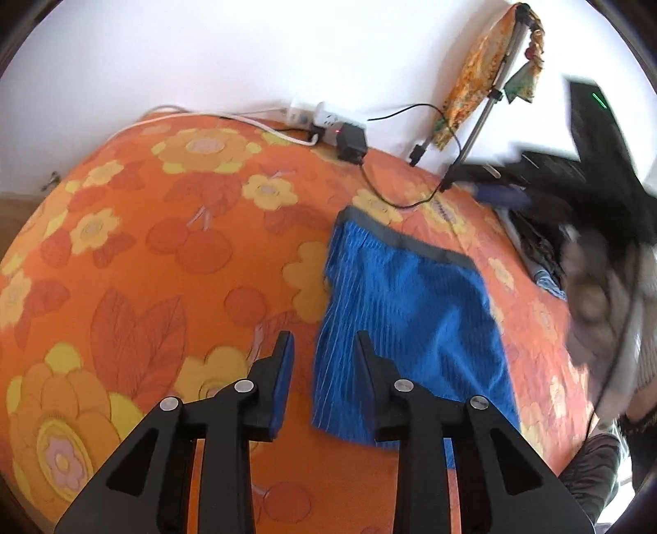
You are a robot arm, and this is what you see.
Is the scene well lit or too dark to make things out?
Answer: The scene is well lit, and things are easy to make out.
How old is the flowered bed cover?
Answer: Can't tell from the photo.
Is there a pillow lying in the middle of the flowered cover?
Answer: No, there is no pillow in the middle of the cover.
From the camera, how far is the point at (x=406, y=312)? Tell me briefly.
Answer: About 8.2in from the camera.
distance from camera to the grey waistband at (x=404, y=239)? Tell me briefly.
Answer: It's roughly 10.7in from the lens.
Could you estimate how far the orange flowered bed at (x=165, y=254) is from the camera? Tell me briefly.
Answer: 7.2in, roughly.
